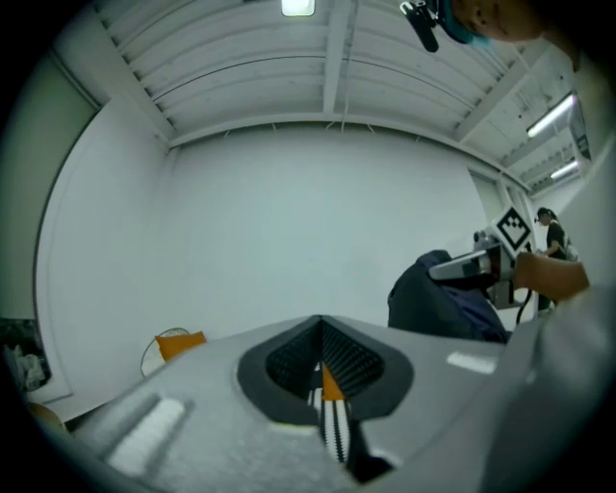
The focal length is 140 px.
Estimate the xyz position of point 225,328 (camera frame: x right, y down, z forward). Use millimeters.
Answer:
(-778, 743, 1086)

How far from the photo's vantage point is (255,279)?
121.2 cm

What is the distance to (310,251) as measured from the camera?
4.242 ft

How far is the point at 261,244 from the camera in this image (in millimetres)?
1287

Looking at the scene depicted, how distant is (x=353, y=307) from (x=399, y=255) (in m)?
0.695

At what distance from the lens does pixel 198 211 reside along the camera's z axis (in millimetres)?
1327

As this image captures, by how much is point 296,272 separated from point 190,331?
121.5 cm

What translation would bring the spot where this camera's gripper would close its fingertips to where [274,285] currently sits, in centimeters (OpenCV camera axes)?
(-33.4, 28.8, 110.2)

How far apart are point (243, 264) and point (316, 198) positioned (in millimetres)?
932

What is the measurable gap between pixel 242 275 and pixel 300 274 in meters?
0.530

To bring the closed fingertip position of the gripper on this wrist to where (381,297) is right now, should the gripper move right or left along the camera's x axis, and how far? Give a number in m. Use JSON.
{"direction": "right", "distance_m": 0.638}

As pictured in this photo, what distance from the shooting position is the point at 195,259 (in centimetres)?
121.0

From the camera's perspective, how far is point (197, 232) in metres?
1.274

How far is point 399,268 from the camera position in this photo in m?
1.307

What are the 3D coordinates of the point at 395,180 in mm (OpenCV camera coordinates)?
(979, -780, 1502)

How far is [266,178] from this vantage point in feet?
4.736

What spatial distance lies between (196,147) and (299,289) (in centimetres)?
240.3

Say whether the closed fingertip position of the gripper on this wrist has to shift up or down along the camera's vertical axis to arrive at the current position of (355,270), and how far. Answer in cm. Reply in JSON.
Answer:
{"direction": "down", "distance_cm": 16.5}

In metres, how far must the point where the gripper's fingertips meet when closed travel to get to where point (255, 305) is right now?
1.253

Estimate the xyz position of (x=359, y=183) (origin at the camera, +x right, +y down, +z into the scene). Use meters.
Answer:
(0.511, -0.683, 1.466)

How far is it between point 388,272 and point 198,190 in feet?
7.388

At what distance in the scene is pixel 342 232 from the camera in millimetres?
1344
